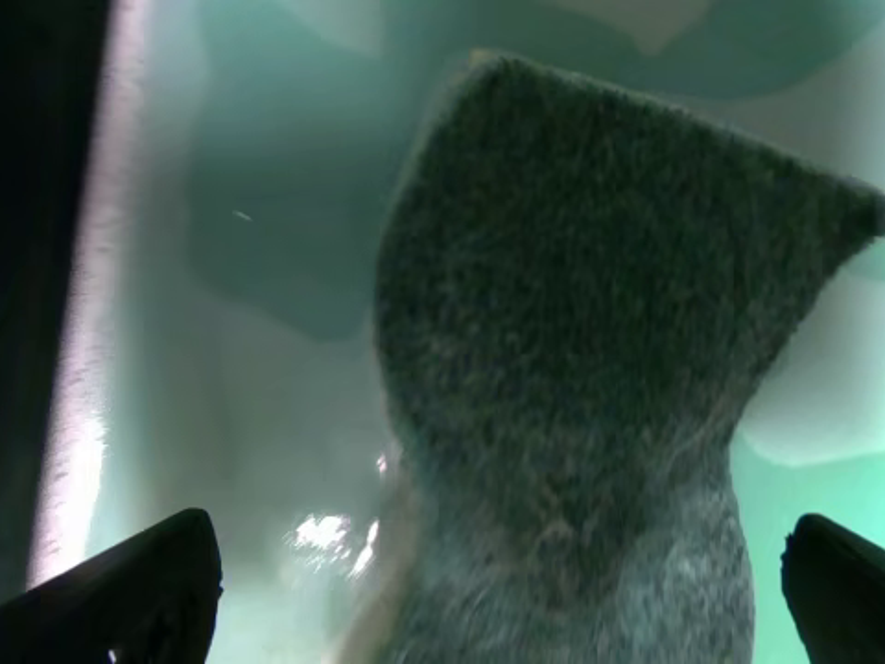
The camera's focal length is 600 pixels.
[request] The dark sponge seen at column 618, row 246: how far above or below the gripper axis, as the wrist camera sees it? A rough figure will do. Tell me briefly.
[reply] 5 centimeters up in the tool frame.
